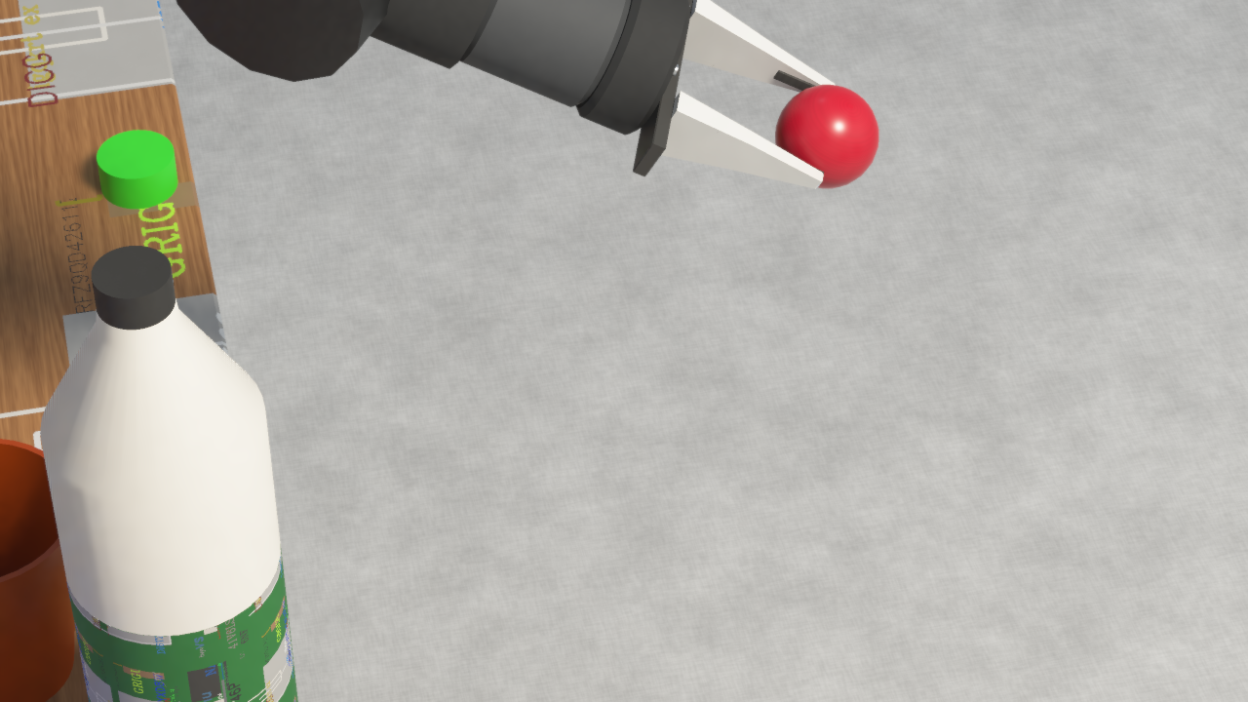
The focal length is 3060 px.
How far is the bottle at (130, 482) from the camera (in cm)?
118.5
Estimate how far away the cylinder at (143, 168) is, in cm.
161.1
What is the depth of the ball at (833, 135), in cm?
123.0
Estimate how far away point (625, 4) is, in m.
1.212
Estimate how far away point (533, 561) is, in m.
2.433
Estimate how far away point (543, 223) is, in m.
2.730
